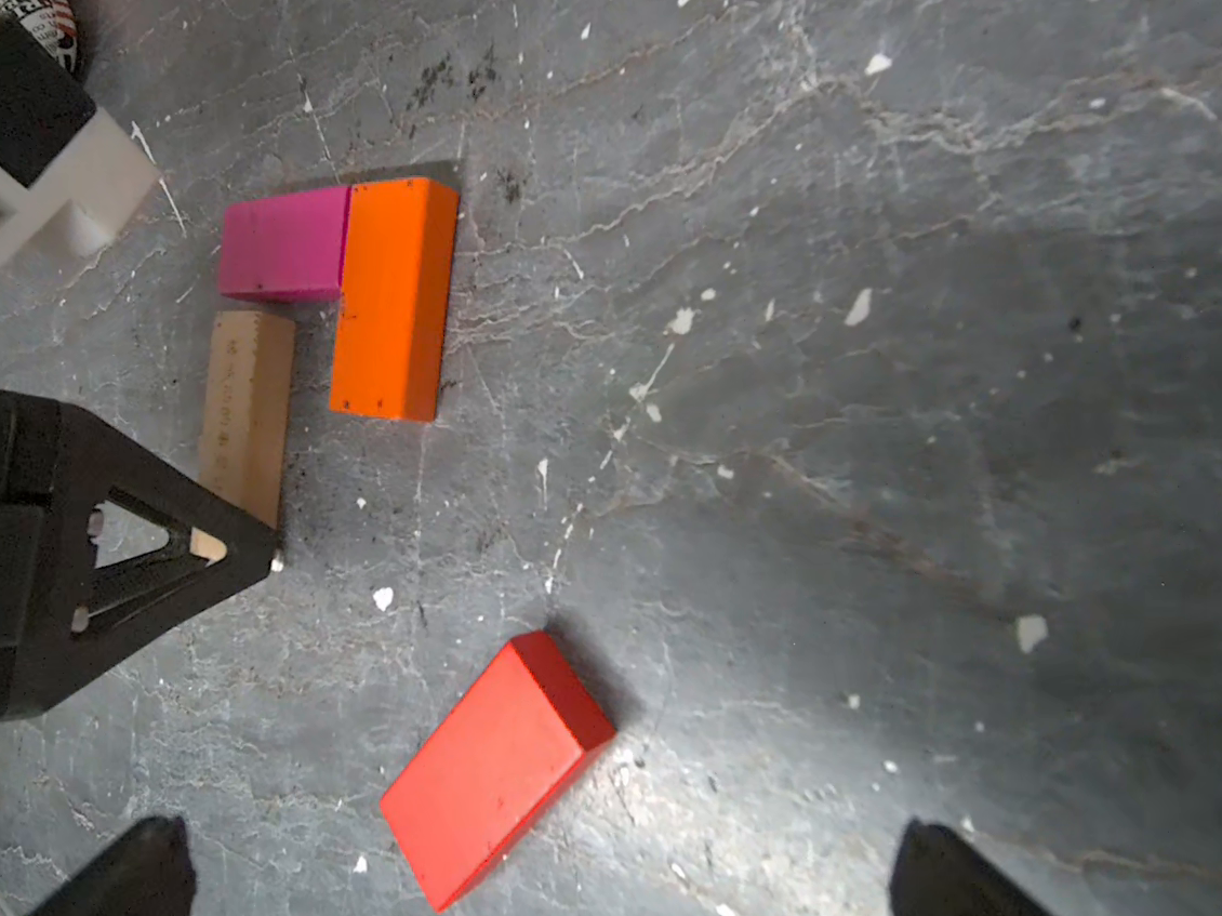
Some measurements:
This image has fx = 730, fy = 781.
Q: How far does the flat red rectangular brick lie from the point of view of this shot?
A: Around 6.6 inches.
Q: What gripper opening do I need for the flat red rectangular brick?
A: Around 1.2 inches.
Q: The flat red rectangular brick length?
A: Around 2.5 inches.
